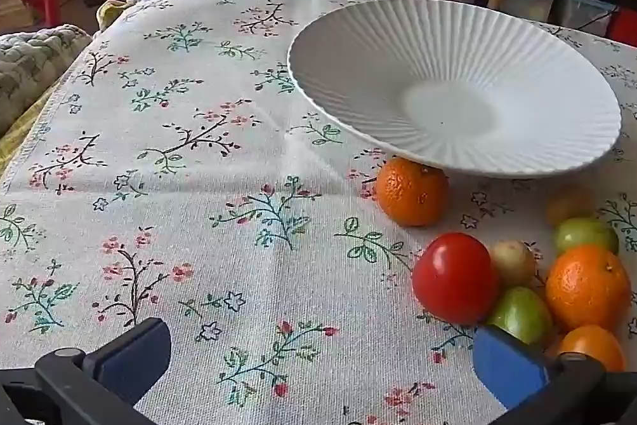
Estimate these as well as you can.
Prompt: Confirm or deny: the orange @ [412, 193] is wider than 5 cm. Yes or no?
Response: no

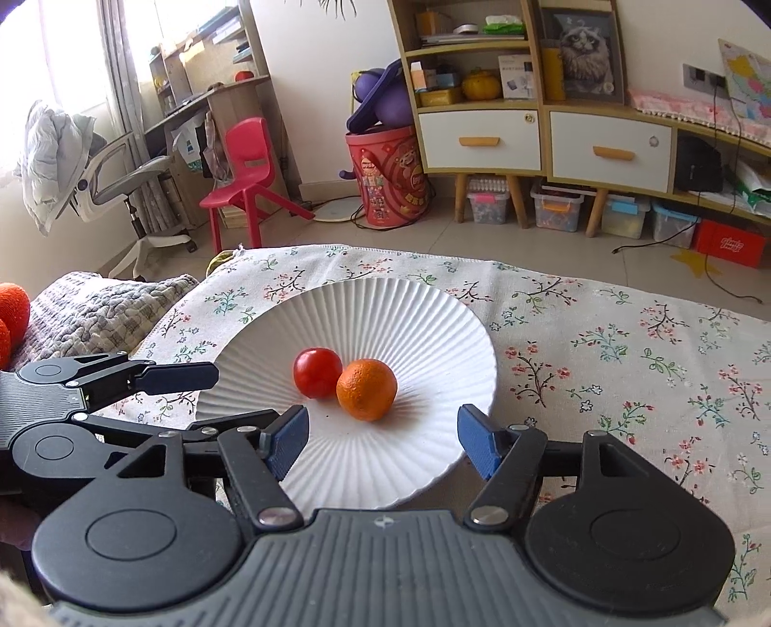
Prompt: Confirm or deny: the small orange @ [367, 386] is wider than 2 cm. Yes or no?
Response: yes

